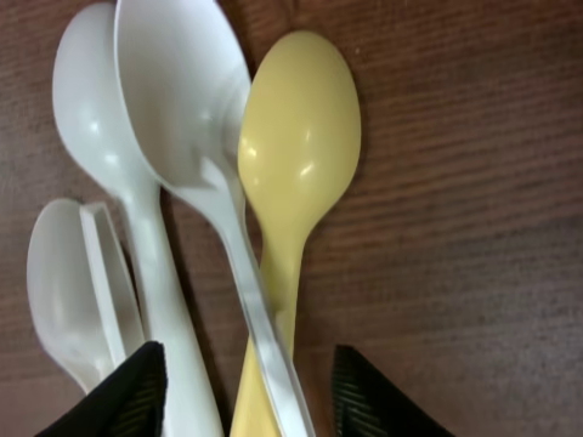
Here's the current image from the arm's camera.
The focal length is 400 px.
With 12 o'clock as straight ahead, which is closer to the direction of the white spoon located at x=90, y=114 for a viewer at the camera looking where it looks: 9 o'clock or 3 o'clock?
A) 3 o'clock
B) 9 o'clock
B) 9 o'clock
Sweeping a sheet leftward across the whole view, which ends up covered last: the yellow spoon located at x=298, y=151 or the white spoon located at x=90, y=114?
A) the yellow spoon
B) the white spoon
B) the white spoon
